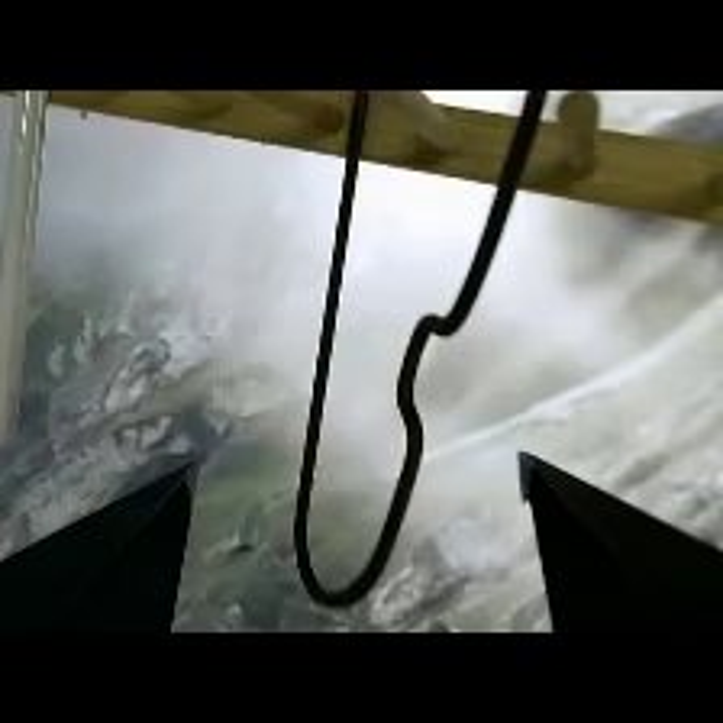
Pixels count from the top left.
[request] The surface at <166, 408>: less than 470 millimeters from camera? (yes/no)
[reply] yes
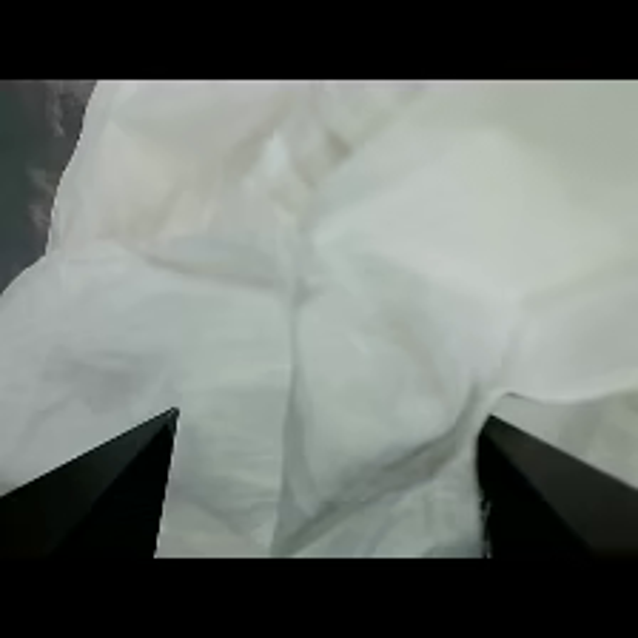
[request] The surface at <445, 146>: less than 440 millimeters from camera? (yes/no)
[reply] yes
